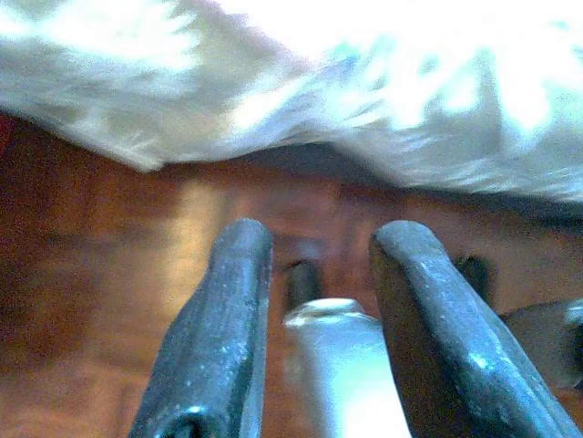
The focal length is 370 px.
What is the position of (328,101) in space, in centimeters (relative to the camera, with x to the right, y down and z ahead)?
(2.5, -8.8, 27.3)

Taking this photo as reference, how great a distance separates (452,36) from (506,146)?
0.364ft

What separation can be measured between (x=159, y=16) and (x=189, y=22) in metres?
0.02

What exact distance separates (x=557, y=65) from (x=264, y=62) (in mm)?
196

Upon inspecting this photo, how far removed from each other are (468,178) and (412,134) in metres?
0.12

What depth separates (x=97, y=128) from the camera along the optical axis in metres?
0.39

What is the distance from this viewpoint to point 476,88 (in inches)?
9.94

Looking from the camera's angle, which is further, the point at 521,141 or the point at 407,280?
the point at 521,141

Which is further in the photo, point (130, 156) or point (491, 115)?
point (130, 156)

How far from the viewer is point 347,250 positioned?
66.7cm

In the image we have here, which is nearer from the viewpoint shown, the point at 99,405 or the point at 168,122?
the point at 168,122

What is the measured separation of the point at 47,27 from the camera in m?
0.24

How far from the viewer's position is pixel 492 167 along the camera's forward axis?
13.30 inches

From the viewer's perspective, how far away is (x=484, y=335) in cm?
5.9

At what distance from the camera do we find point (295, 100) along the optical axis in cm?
27.7

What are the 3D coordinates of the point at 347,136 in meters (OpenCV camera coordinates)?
(0.046, -0.073, 0.318)

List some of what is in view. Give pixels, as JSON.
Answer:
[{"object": "pale cylinder", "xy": [342, 366]}, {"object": "wooden floor", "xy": [110, 275]}]

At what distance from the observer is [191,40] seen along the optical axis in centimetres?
24.3
